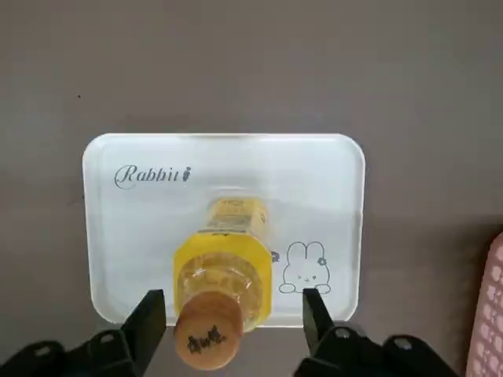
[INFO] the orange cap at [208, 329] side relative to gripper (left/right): left
